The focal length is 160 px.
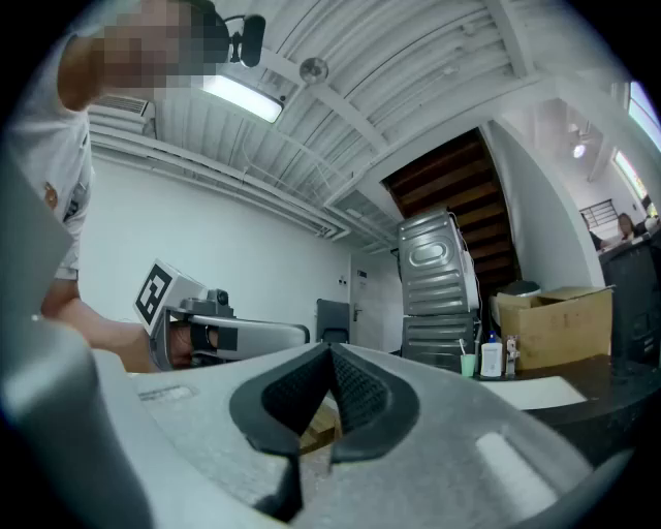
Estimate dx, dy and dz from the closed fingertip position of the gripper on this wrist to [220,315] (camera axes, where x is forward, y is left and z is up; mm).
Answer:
(45, 119, -7)

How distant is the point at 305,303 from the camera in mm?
2233

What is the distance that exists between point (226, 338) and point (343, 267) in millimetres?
2914

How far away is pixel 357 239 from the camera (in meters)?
3.323

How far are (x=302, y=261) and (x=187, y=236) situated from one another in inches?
63.07

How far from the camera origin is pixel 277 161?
1776mm

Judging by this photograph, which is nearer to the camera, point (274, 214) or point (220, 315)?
point (220, 315)

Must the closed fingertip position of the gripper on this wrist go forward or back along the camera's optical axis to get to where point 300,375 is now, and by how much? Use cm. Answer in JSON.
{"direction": "back", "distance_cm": 3.6}

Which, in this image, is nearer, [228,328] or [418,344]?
[228,328]

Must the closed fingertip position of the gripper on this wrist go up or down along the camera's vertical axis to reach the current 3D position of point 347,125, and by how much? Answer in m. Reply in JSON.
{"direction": "up", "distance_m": 1.511}

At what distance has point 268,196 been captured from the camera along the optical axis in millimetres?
1951

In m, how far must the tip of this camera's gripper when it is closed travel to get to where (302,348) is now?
0.017

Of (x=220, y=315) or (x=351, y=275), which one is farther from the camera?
(x=351, y=275)

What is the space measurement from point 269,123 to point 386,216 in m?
2.235

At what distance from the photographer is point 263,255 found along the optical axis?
2.032m

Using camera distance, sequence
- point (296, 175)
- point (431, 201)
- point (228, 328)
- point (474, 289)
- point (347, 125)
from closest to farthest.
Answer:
point (228, 328), point (474, 289), point (347, 125), point (431, 201), point (296, 175)

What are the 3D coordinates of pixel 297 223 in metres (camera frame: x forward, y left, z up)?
(2.565, 0.566, 0.664)

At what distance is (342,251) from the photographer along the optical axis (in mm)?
3098

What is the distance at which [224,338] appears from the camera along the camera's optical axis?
98 mm

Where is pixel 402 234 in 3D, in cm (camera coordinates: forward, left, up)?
(134.9, -65.2, 26.5)

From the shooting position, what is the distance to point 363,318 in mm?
2949

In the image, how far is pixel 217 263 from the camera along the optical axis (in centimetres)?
160.8

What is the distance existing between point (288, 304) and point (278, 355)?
6.963 feet

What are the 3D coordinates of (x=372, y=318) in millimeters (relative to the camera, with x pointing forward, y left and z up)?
(3144, -868, -1187)

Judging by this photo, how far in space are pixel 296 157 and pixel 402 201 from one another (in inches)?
59.25

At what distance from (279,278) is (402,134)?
7.483ft

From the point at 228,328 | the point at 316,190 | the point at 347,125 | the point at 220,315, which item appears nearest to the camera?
the point at 228,328
